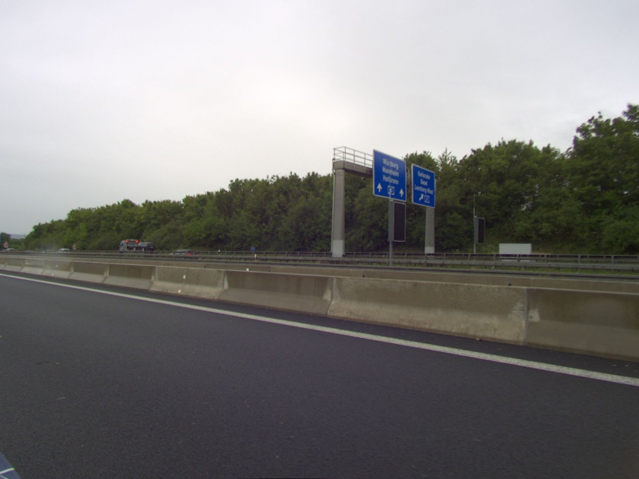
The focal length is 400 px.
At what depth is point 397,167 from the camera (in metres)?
34.2

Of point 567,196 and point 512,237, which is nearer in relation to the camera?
point 567,196

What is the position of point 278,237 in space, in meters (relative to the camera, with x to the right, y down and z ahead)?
(-6.37, -0.33, 60.58)

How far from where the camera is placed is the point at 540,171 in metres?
42.3

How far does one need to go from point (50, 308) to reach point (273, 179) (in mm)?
58239

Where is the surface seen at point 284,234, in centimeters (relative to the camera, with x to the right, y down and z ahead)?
(-515, -69, 5793)

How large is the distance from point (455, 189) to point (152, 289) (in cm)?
3842

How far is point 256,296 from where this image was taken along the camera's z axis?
9440mm

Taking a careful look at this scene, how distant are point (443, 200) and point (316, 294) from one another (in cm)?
3772

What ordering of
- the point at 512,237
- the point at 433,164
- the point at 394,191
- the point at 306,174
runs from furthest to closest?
the point at 306,174 > the point at 433,164 > the point at 512,237 > the point at 394,191

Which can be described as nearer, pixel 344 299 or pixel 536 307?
pixel 536 307

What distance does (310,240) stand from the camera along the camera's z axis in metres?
54.9

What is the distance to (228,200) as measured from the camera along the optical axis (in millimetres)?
73054

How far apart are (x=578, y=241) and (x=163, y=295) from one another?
38.3m

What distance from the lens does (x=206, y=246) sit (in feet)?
229

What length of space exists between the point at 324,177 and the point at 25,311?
57959 millimetres

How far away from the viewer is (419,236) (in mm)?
45280

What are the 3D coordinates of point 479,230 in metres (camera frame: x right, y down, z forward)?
(15.06, -0.85, 38.91)

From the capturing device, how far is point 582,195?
38.9 m

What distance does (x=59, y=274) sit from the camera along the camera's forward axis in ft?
57.0

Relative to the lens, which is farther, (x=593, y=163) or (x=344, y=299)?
(x=593, y=163)

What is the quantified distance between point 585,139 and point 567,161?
2.40 meters

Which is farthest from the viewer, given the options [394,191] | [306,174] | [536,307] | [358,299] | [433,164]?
[306,174]
